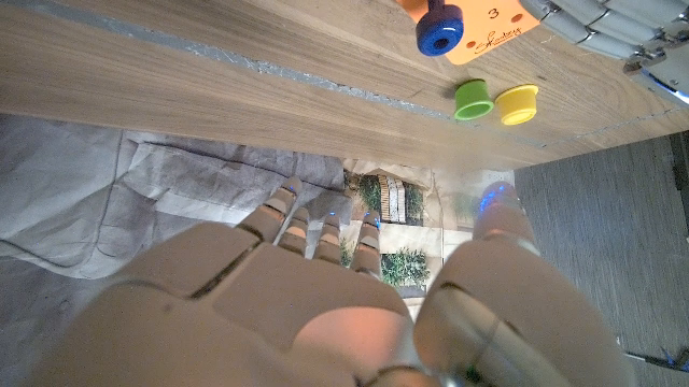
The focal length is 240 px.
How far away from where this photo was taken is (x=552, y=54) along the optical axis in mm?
278

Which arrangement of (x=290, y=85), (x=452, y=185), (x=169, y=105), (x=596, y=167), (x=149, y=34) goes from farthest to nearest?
(x=596, y=167) > (x=452, y=185) > (x=169, y=105) > (x=290, y=85) > (x=149, y=34)

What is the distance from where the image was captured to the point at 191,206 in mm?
429

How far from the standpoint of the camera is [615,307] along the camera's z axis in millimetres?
1522

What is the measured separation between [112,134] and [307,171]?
1.101 ft

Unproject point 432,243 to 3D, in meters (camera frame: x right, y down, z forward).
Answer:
(0.251, 0.115, 0.723)

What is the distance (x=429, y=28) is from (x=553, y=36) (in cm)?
18.6

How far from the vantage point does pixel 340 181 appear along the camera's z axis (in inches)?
23.44

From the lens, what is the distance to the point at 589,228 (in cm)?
161.8

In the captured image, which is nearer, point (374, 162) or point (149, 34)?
point (149, 34)

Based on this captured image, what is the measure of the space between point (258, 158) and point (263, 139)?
54 millimetres

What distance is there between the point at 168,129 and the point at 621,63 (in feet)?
2.143

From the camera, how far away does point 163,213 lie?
0.410 m

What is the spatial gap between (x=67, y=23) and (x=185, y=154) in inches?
9.90

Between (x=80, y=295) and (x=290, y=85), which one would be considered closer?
(x=290, y=85)

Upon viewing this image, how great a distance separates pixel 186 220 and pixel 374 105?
36.8 cm

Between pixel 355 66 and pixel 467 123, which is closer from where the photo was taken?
pixel 355 66

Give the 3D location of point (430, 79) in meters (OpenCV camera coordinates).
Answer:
(0.104, -0.146, 0.309)

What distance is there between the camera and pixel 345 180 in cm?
60.1

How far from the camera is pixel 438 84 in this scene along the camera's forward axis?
1.055ft

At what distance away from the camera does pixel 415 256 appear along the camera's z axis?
683 mm

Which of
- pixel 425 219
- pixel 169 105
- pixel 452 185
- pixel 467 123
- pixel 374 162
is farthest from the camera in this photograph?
pixel 452 185

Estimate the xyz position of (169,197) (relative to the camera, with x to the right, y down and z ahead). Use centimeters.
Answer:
(-31.0, -0.8, 41.7)
